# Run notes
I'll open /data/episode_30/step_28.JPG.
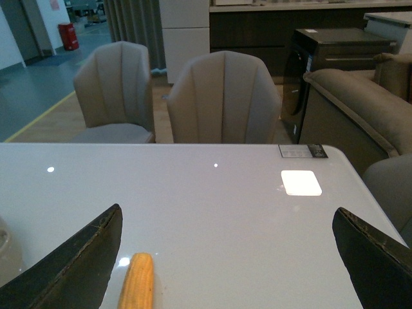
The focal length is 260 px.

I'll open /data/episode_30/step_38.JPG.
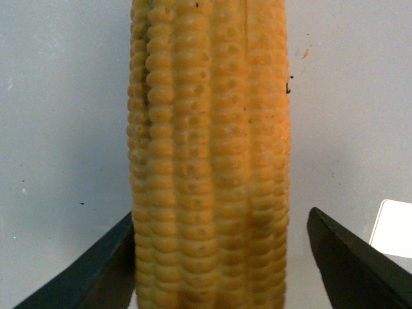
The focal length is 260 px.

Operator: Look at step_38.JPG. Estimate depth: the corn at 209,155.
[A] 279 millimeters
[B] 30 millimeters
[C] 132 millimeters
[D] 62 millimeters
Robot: D
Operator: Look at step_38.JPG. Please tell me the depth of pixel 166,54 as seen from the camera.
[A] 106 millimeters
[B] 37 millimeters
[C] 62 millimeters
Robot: C
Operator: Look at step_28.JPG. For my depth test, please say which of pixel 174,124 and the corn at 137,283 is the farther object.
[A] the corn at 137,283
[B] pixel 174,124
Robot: B
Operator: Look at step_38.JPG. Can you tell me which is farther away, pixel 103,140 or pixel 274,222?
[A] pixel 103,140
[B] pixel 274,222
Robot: A
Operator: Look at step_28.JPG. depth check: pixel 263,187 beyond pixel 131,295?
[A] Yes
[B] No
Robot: A
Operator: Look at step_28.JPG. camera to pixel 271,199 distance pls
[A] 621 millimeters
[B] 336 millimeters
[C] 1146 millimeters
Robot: A
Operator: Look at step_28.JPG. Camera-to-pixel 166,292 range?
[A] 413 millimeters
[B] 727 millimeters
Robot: A
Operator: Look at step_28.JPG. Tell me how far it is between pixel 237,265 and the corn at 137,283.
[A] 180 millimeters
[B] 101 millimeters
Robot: A
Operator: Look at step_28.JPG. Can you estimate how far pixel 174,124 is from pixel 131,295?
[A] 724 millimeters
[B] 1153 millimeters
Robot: A
